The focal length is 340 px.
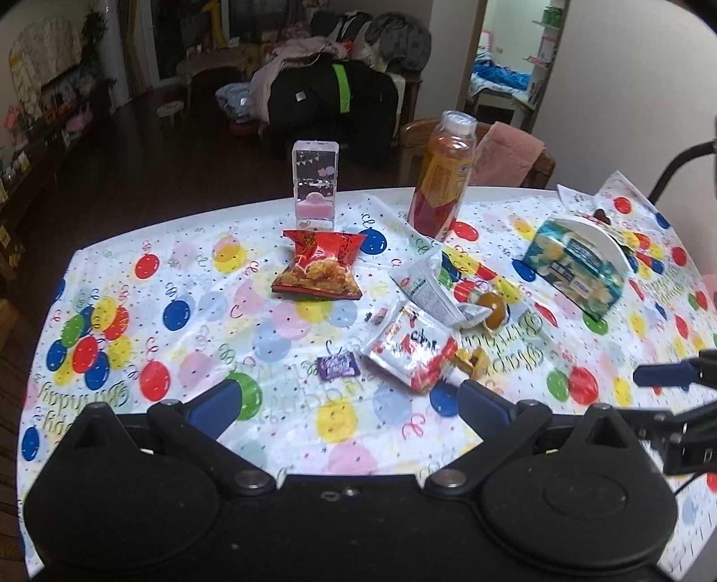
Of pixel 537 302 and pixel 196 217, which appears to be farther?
pixel 196 217

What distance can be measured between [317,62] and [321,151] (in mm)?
1624

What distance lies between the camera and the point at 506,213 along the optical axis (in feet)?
1.747

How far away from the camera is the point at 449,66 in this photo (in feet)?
5.305

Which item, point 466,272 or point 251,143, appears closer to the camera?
point 466,272

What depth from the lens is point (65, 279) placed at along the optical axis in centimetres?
37.8

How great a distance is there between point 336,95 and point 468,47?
3.098 ft

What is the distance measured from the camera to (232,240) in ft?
1.450

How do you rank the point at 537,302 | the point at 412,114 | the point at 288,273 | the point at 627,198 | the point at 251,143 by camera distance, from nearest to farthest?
the point at 288,273 → the point at 537,302 → the point at 627,198 → the point at 412,114 → the point at 251,143

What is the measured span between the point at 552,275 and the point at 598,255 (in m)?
0.080

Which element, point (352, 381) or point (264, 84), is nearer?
point (352, 381)

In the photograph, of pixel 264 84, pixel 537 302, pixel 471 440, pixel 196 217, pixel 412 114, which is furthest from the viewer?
pixel 412 114

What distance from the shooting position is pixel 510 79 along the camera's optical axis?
8.595 feet

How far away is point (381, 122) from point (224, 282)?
1595 millimetres

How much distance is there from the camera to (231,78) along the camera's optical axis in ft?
7.977

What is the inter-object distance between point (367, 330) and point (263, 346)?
0.115m

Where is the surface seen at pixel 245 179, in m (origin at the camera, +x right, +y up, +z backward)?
(-0.609, 0.718, -1.756)

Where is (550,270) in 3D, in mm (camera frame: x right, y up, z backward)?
(289, 50, -423)

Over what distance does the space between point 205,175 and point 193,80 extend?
151.9 centimetres

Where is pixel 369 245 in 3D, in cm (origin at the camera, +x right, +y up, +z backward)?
(2.3, 8.0, -45.2)

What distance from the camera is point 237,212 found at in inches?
18.94

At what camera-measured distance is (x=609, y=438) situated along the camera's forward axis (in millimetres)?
66

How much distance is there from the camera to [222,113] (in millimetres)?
2409
